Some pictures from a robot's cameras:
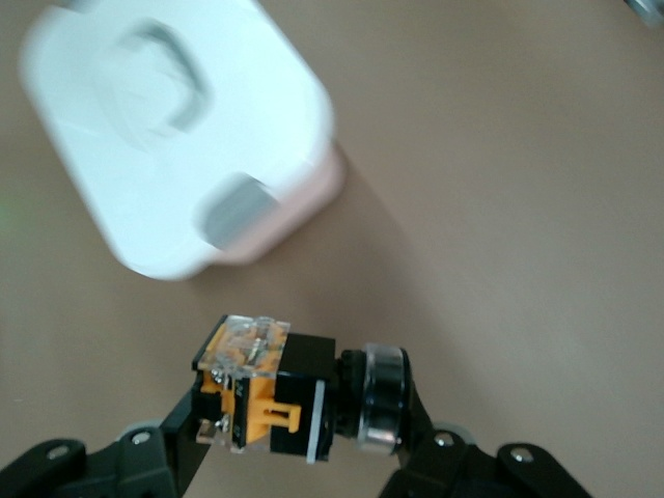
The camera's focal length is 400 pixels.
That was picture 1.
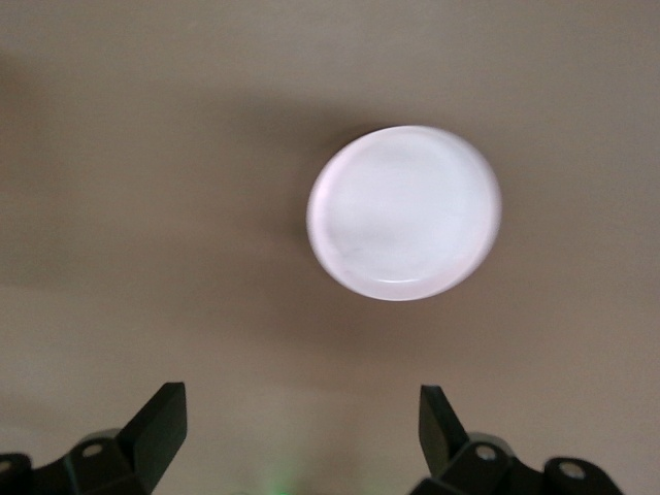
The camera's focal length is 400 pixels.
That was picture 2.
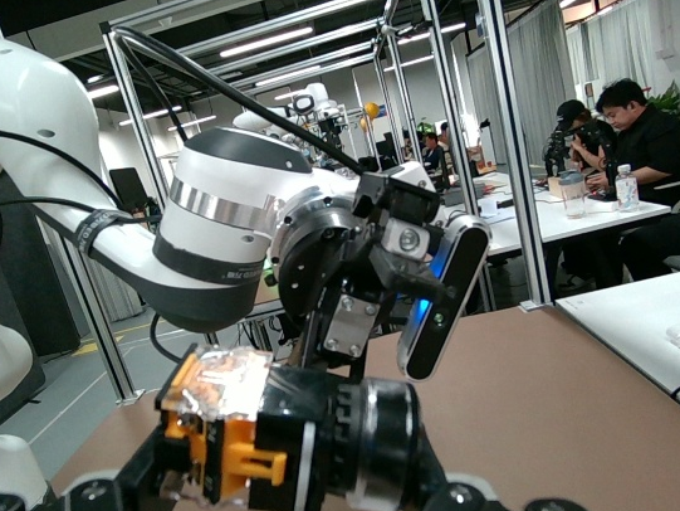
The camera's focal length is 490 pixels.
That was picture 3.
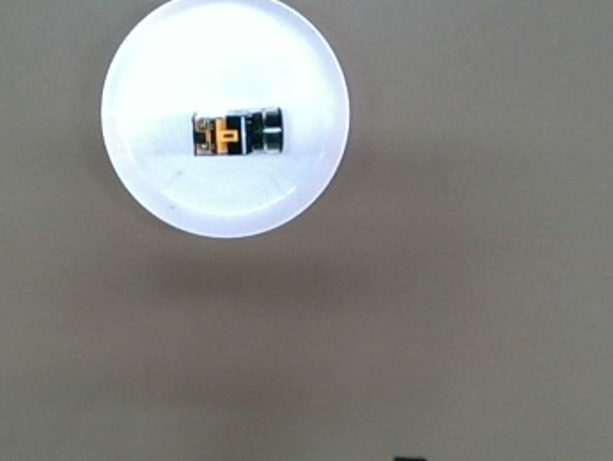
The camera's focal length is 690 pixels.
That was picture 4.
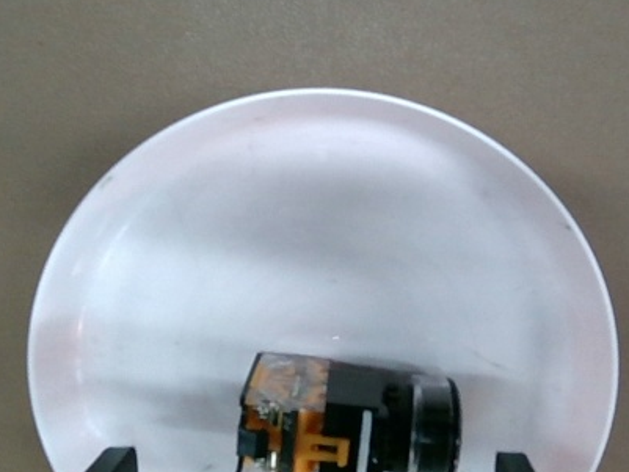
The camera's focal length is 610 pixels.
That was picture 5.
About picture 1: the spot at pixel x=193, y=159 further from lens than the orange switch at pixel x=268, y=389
yes
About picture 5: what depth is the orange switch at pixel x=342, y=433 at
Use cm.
17.5 cm
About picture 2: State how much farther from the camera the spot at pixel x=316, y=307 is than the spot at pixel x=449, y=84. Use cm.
10.1 cm
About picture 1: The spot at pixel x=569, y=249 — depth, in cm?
41.7 cm
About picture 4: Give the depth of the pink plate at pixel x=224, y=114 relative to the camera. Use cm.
51.4 cm
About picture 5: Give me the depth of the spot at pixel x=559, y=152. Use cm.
19.2 cm
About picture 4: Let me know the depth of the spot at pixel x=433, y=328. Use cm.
58.9 cm
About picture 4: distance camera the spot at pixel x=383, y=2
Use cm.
51.5 cm
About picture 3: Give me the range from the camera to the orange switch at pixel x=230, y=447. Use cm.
11.9 cm
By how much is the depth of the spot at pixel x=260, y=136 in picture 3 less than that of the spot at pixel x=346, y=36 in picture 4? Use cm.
16.2 cm
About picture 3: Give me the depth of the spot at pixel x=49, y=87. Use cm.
40.5 cm
